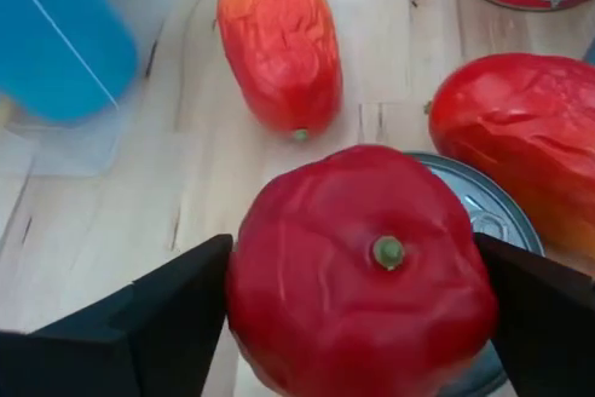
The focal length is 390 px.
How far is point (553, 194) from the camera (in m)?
0.13
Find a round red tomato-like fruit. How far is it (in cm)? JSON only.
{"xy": [363, 269], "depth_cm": 7.8}
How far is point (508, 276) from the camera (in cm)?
8.6
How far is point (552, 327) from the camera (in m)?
0.07
